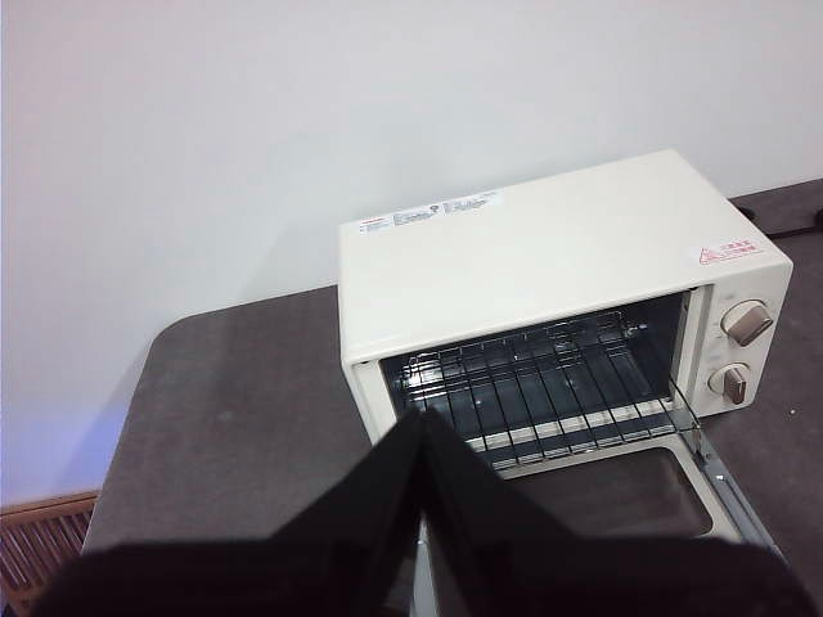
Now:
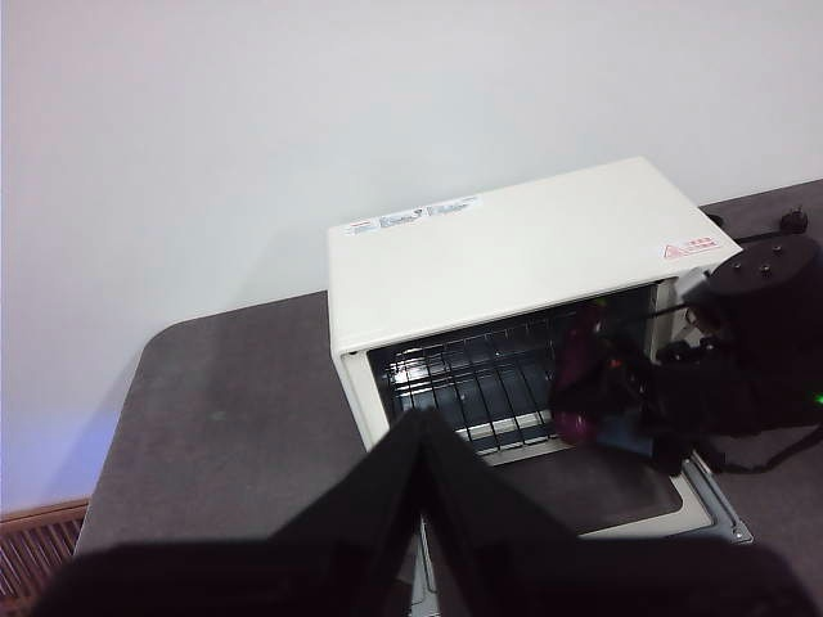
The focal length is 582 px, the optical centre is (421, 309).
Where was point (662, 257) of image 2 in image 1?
[698, 262]
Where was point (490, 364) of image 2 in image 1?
[508, 367]
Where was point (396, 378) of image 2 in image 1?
[410, 382]
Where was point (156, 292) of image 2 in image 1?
[164, 286]
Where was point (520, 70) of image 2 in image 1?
[542, 55]
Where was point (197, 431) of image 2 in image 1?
[205, 432]
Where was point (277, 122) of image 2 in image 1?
[286, 112]
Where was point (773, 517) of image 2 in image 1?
[808, 538]
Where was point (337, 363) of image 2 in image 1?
[347, 373]
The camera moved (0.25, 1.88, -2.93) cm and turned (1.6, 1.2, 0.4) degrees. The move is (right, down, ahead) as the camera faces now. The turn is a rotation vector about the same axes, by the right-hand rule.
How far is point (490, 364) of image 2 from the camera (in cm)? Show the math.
Same point in image 1: (508, 367)
Lens distortion: small
With the camera's turn undone = (508, 367) rotated by (-1.6, -1.2, -0.4) degrees = (496, 383)
Parallax in y = 383 - 364 = 19 px
Pixels from centre = 383 - 309 = 74 px
Depth = (focal length · move down - pixels from centre · move ahead) / parallax = (582 · 1.88 - 74 · (-2.93)) / 19 = (1094.16 - (-216.82)) / 19 = 1310.98 / 19 = 69.0 cm
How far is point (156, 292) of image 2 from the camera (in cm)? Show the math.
Same point in image 1: (164, 286)
Lens distortion: small
With the camera's turn undone = (164, 286) rotated by (-1.6, -1.2, -0.4) degrees = (149, 304)
Parallax in y = 304 - 292 = 12 px
Pixels from centre = 304 - 309 = -5 px
Depth = (focal length · move down - pixels from centre · move ahead) / parallax = (582 · 1.88 - (-5) · (-2.93)) / 12 = (1094.16 - 14.65) / 12 = 1079.51 / 12 = 90.0 cm
